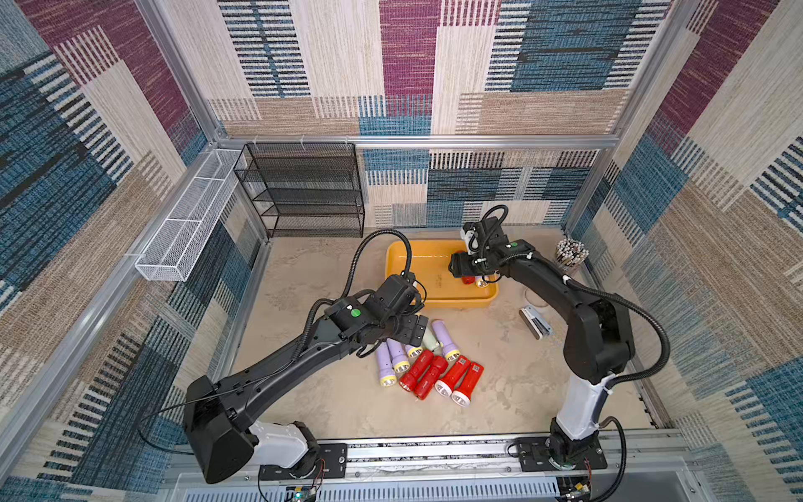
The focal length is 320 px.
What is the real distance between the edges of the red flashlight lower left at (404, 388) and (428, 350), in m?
0.12
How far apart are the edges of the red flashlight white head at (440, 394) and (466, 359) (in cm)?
11.7
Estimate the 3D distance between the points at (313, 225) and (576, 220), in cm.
101.5
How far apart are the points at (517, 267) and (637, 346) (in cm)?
57.1
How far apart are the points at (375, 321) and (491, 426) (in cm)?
49.3
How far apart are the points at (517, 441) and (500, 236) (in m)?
0.50
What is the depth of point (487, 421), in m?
0.80
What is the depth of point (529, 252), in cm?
65.7
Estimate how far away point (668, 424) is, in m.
0.82
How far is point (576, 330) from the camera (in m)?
0.51
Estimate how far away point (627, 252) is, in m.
0.94
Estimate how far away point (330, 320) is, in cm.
50.6
